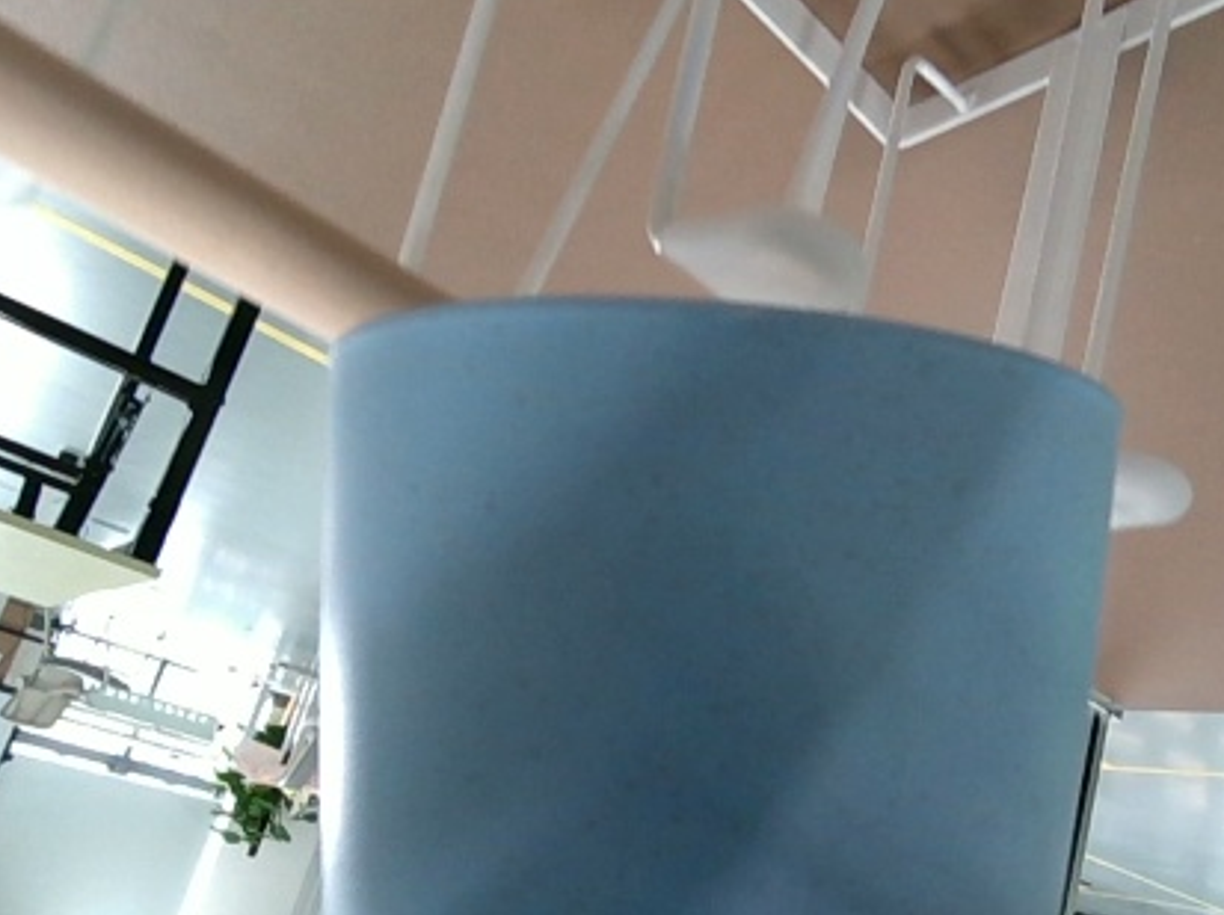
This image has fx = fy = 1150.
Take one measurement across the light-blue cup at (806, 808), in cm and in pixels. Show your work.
True size ≈ 6.5 cm
Edge pixels: (327, 808), (1071, 808)
Apparent size = 1071 - 327 = 744 px
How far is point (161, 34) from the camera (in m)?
0.38
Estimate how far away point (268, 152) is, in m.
0.43
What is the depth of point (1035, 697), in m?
0.10
